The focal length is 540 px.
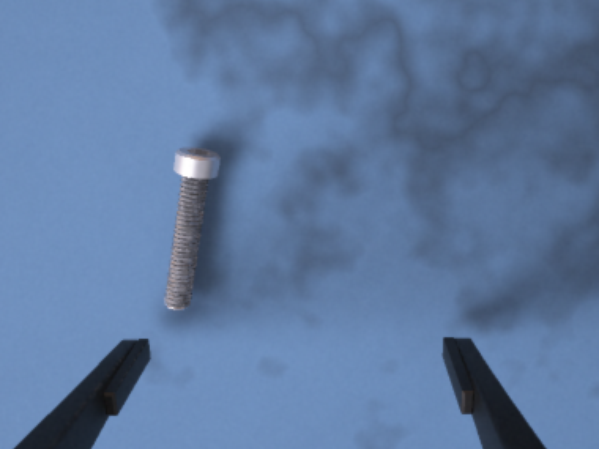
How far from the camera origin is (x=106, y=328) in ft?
0.445

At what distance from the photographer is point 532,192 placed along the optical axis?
0.117 metres

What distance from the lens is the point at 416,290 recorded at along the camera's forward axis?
0.414 feet

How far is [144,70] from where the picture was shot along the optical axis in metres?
0.115

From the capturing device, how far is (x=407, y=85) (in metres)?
0.111

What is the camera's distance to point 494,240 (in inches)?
4.76

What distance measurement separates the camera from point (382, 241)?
123 mm

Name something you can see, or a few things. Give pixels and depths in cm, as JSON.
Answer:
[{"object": "bolt", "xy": [188, 221], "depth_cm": 11.7}]
